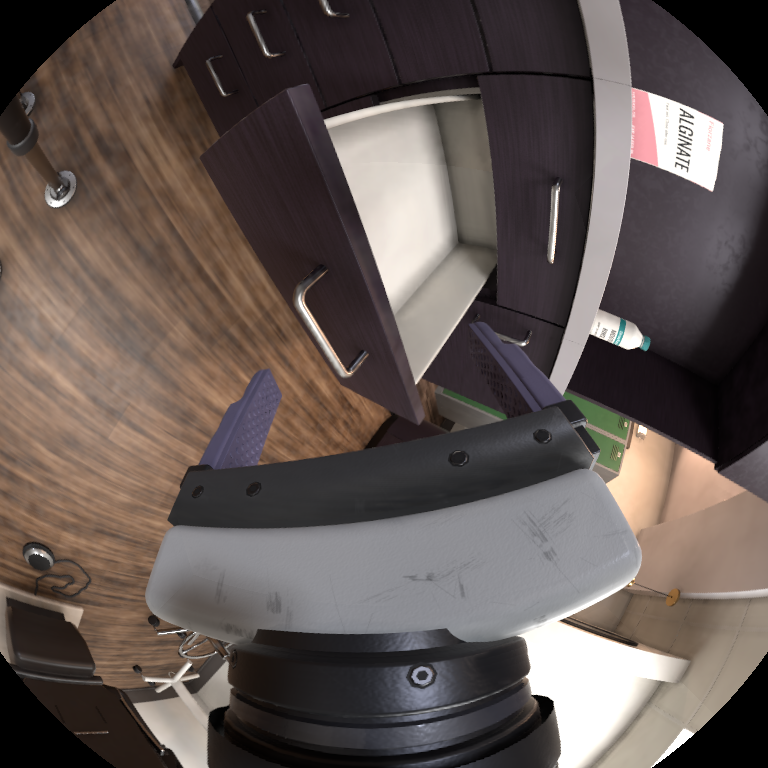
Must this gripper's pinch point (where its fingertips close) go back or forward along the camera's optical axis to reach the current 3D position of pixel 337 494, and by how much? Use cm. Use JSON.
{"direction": "back", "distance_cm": 9.4}

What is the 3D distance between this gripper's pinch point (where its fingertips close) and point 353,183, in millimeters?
283

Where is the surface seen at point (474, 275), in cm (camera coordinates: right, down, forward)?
(17.1, -20.5, 48.8)

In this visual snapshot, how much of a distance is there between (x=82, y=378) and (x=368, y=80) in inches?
37.26

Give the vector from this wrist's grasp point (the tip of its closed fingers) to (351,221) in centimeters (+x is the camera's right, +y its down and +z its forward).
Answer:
(-1.3, -9.3, 1.0)

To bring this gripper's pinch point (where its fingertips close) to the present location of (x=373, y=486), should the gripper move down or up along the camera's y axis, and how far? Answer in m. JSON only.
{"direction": "down", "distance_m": 0.034}

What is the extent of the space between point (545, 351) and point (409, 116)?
485 millimetres

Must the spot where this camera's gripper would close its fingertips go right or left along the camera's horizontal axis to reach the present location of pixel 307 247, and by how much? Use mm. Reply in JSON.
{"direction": "left", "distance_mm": 52}

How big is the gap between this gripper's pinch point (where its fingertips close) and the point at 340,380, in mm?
299

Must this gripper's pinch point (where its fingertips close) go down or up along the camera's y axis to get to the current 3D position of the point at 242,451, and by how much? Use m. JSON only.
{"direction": "down", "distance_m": 0.041}

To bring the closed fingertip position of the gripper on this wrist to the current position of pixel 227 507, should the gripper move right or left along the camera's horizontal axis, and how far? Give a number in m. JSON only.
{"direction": "left", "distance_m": 0.031}

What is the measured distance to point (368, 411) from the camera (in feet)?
5.72

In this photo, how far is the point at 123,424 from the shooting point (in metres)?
0.61

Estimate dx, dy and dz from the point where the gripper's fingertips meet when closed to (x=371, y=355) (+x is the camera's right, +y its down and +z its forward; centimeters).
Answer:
(-0.5, -1.7, 14.3)

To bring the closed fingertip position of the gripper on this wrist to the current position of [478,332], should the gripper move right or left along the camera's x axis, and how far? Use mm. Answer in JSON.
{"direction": "right", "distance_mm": 55}

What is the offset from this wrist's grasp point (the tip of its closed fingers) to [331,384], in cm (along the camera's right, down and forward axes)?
(-25.0, 1.5, 122.1)

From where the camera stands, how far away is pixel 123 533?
64.0 centimetres

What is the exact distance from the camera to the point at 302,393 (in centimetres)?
123.5

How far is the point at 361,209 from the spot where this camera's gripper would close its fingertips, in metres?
0.28

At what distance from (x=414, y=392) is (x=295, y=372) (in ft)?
3.02
